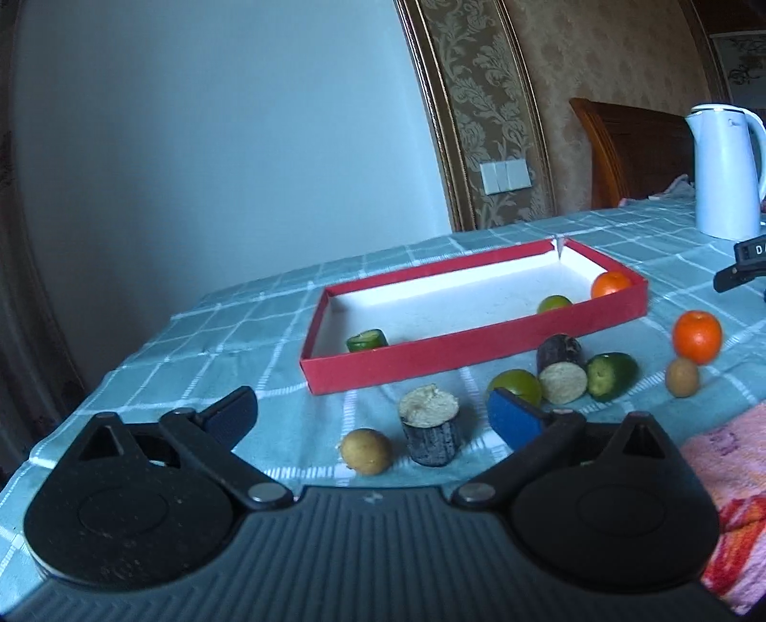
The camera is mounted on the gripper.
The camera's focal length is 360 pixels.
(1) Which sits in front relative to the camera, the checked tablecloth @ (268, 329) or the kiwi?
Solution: The kiwi
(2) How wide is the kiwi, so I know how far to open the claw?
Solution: 2.8 centimetres
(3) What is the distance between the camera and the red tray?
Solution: 26.3 centimetres
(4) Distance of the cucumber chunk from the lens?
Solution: 17.9 centimetres
